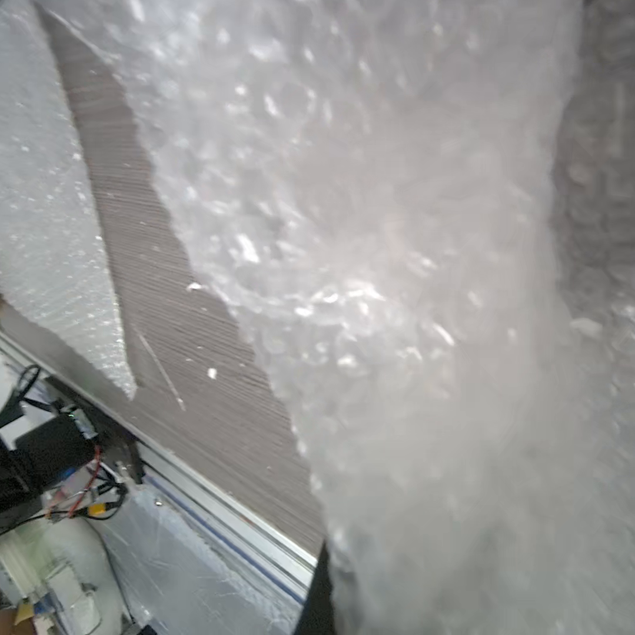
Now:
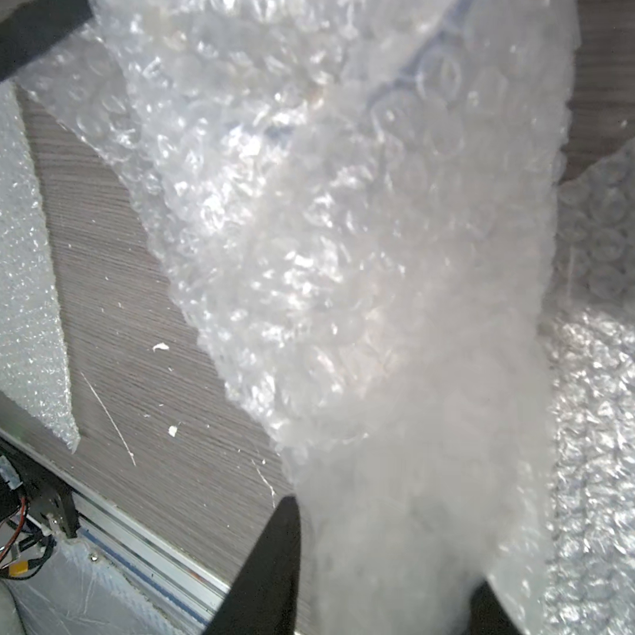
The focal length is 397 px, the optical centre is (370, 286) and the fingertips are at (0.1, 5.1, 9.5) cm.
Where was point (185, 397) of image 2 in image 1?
[220, 337]
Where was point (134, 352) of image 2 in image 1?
[172, 295]
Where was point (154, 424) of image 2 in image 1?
[196, 367]
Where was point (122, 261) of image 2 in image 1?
[151, 201]
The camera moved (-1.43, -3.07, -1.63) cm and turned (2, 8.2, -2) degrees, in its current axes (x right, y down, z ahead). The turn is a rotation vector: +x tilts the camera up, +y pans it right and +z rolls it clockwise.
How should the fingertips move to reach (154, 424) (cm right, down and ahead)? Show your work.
In image 1: (196, 367)
Lens distortion: small, but non-square pixels can throw off triangulation
Estimated depth ≈ 27.0 cm
Right of the camera ≈ -14.7 cm
Down from the camera ≈ 8.7 cm
From the fingertips = (right, down, depth) − fingertips = (-14.7, 8.7, 27.0) − (0.1, 5.1, 9.5) = (-14.8, 3.6, 17.5) cm
Between the fingers? no
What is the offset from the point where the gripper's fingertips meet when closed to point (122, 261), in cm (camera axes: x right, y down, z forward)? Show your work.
In image 1: (151, 201)
Lens distortion: small
Without the rotation = (151, 201) rotated by (-2, -8.2, 2) degrees = (75, 199)
Parallax in y = 199 − 261 = -62 px
Pixels from centre = 199 − 286 = -87 px
Depth = (focal length × move down − pixels from centre × move ahead) ÷ parallax = (397 × (-3.07) − (-87) × (-1.63)) ÷ (-62) = (-1218.79 − 141.81) ÷ (-62) = -1360.6 ÷ (-62) = 21.9 cm
Right of the camera = (x − centre x) × depth ÷ focal length = (122 − 370) × 21.9 ÷ 397 = -13.7 cm
Down from the camera = (y − centre y) × depth ÷ focal length = (261 − 286) × 21.9 ÷ 397 = -1.4 cm
From the fingertips = (right, down, depth) − fingertips = (-13.7, -1.4, 21.9) − (0.1, 5.1, 9.5) = (-13.8, -6.5, 12.4) cm
Between the fingers? no
